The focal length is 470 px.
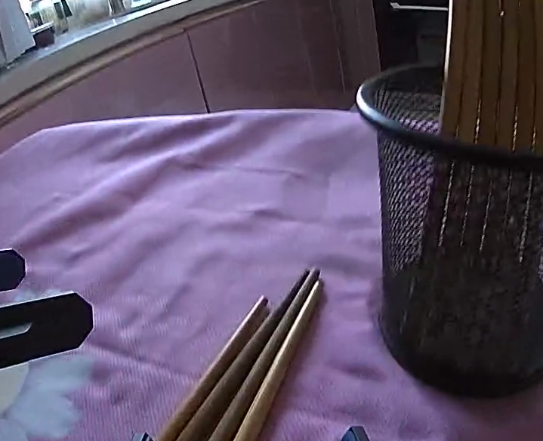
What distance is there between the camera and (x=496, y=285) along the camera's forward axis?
12.6 cm

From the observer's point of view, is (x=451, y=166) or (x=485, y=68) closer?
(x=451, y=166)

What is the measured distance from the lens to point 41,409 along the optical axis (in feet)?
0.568

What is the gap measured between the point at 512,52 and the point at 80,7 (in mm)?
1537

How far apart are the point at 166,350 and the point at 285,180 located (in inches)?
5.65

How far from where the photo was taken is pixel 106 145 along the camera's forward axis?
413 millimetres

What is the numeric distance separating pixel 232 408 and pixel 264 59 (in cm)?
137.4

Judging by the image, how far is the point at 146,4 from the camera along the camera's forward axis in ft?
4.822

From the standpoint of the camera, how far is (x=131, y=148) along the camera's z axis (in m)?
0.393

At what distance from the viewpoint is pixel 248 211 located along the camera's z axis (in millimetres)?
275

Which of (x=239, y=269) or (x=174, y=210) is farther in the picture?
(x=174, y=210)

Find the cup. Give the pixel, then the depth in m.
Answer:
(491,252), 0.120 m

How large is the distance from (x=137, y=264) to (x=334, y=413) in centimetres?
14.5

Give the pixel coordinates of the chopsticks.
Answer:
(233, 402)

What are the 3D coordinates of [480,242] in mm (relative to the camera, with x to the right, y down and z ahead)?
(58, 4, 120)

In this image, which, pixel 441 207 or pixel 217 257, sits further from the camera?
pixel 217 257

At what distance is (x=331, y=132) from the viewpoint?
1.083 ft

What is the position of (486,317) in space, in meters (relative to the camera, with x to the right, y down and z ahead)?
(0.069, 0.028, 0.134)

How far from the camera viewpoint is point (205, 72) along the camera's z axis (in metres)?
1.125
